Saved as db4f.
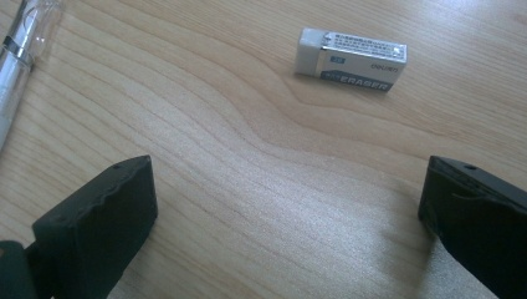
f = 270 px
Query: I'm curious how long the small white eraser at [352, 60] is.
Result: 4.3 centimetres
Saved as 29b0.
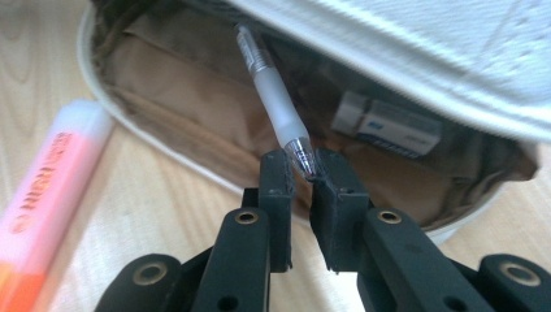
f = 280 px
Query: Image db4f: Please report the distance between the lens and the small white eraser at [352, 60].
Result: 10.9 centimetres
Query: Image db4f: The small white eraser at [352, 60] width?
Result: 2.0 centimetres
